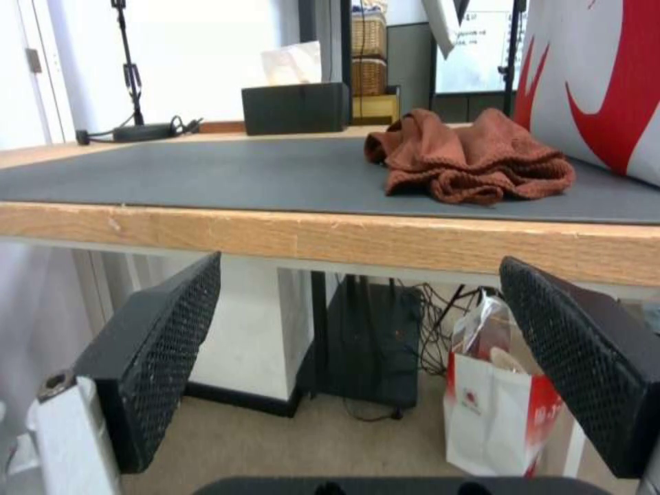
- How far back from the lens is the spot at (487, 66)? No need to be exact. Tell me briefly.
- Depth: 217 cm.
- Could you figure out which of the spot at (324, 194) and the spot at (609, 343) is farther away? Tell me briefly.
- The spot at (324, 194) is the more distant one.
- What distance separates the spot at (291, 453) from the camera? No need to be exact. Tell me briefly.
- 105 cm from the camera.
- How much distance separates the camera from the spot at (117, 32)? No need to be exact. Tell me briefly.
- 98 cm, roughly.
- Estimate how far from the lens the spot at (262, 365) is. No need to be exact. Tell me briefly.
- The depth is 116 cm.
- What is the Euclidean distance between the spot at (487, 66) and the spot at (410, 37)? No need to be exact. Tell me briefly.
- That's roughly 63 cm.
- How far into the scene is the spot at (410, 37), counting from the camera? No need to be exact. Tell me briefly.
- Somewhere near 253 cm.
